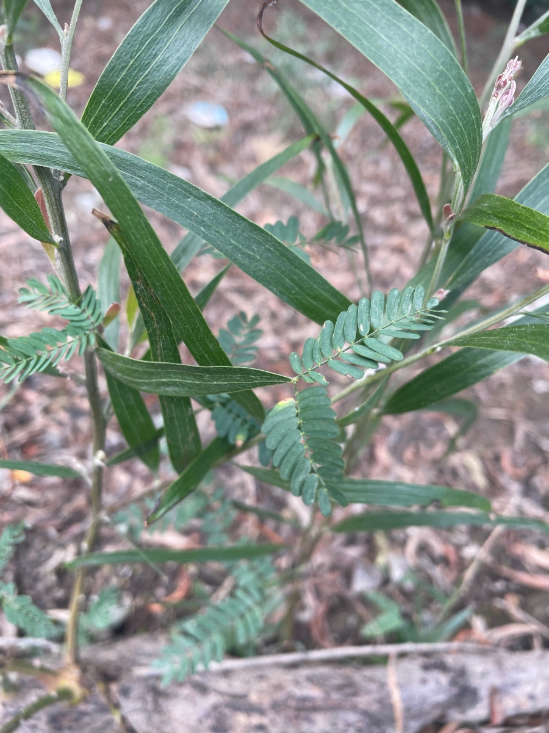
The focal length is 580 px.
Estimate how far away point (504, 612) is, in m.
0.385
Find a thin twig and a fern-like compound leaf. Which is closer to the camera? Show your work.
Thin twig: pixel (332, 656), depth ≈ 32.6 cm
Fern-like compound leaf: pixel (368, 335), depth ≈ 18.6 cm
Compare the depths: 18.6 < 32.6
Closer: fern-like compound leaf
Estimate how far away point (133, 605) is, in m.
0.368
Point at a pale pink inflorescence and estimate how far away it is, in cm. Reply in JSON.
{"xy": [501, 95], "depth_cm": 17.4}
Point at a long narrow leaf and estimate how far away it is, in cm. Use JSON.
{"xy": [308, 127], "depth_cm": 26.6}
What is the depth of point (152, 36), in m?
0.178
